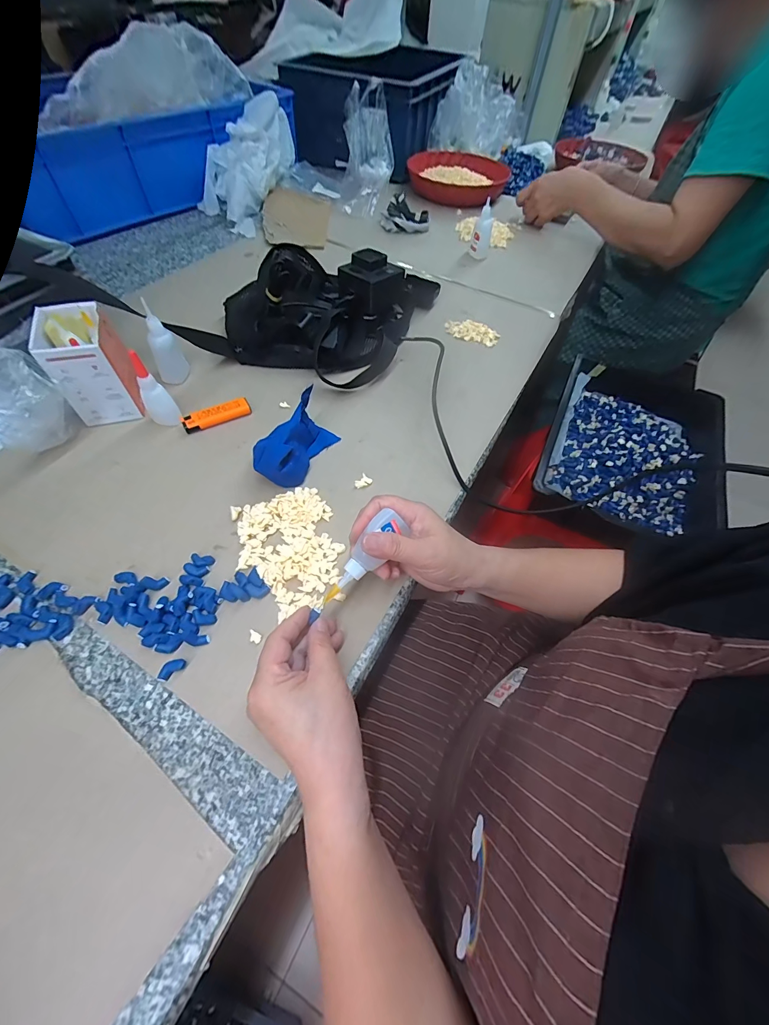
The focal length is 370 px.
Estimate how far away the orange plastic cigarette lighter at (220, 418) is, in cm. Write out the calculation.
Endpoints: (182, 426), (249, 405)
True size ≈ 8.7 cm
Apparent size = √((249 - 182)² + (426 - 405)²) = 70 px
Depth = focal length × true size / apparent size = 370 × 8.7 / 70 = 46.0 cm
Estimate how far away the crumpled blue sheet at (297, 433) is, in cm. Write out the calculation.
Endpoints: (312, 390), (252, 455)
True size ≈ 9.8 cm
Apparent size = √((312 - 252)² + (455 - 390)²) = 88 px
Depth = focal length × true size / apparent size = 370 × 9.8 / 88 = 41.2 cm
